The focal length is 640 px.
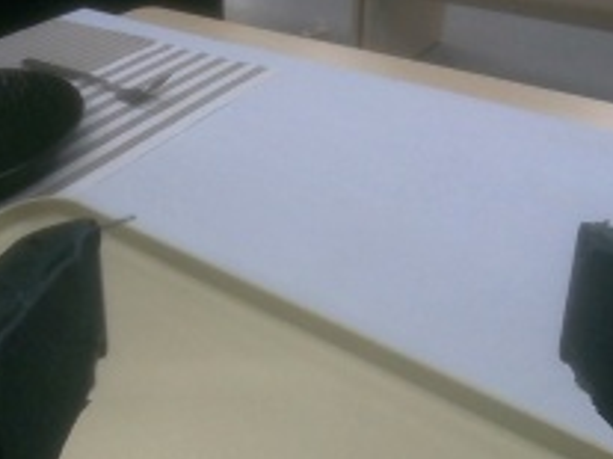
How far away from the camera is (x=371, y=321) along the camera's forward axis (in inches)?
12.82

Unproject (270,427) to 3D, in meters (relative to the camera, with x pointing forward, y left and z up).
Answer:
(0.273, 0.015, -0.084)

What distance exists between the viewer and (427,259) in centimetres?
36.6

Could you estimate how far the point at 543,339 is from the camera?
1.043ft

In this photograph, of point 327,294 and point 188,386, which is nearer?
point 188,386

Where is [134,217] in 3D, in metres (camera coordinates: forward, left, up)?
(0.393, 0.107, 0.007)

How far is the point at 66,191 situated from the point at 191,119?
120mm

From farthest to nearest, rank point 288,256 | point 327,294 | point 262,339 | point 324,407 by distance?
1. point 288,256
2. point 327,294
3. point 262,339
4. point 324,407

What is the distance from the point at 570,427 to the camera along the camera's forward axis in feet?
0.909

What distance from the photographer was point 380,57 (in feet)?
2.143

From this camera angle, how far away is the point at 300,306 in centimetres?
31.8

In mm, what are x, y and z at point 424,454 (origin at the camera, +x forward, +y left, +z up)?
(264, -47, -91)

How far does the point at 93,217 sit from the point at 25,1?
0.573m

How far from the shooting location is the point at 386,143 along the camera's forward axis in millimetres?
469

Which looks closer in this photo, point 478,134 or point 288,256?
point 288,256

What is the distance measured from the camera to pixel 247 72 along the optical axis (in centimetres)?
56.6

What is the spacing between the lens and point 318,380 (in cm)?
29.3

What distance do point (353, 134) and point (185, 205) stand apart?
14.6 centimetres

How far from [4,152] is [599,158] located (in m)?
0.417

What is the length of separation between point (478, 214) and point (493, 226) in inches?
0.52

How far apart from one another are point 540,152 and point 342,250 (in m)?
0.182

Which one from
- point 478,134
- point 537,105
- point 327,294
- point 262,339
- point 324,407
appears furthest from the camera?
point 537,105

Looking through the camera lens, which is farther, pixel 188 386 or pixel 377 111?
pixel 377 111
